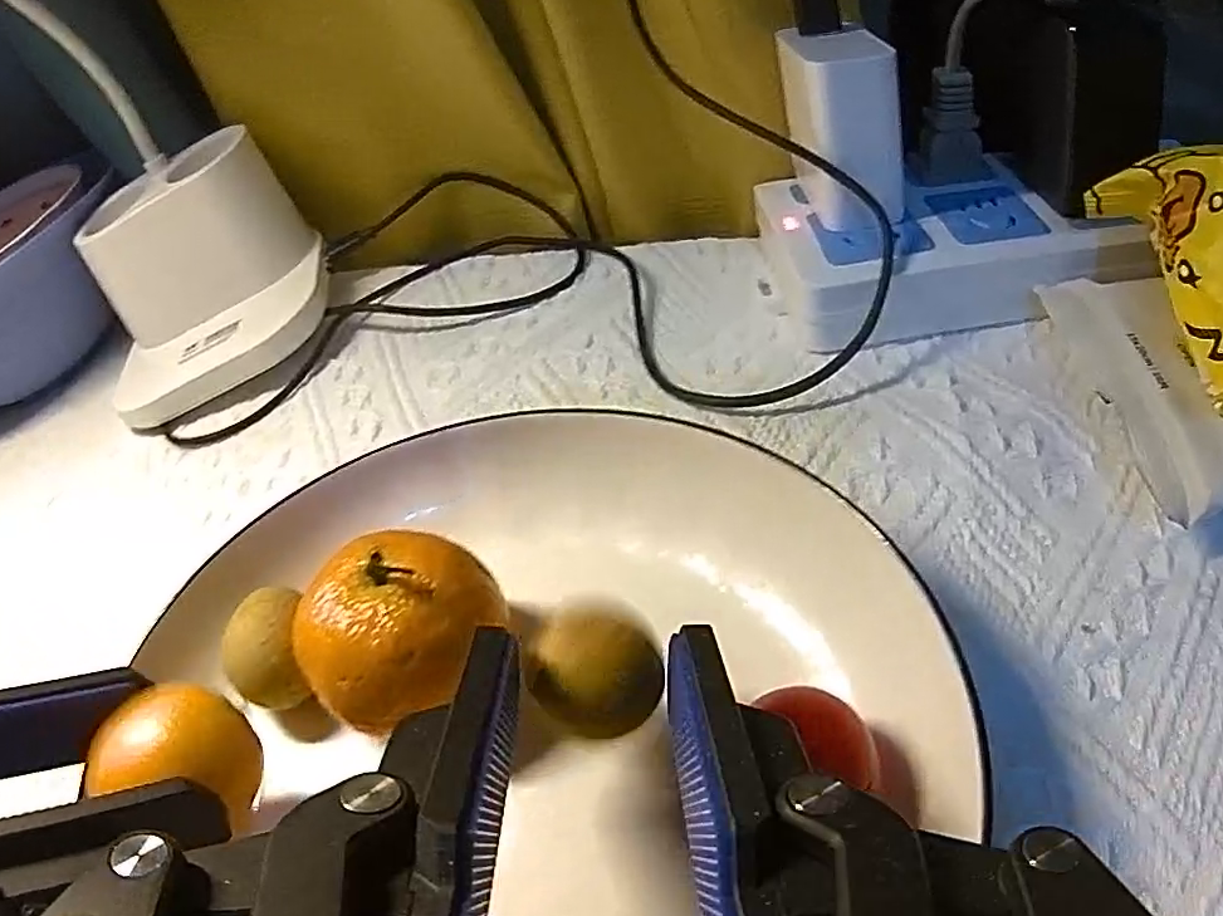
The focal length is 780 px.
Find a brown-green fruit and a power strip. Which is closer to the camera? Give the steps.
Brown-green fruit: at (598, 669), depth ≈ 11.7 cm
Power strip: at (976, 244), depth ≈ 20.8 cm
Compare the depths: 11.7 < 20.8
Closer to the camera: brown-green fruit
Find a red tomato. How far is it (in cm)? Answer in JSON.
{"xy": [836, 743], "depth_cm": 11.1}
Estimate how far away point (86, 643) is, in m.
0.20
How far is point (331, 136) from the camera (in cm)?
28.9
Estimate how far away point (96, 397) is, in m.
0.30
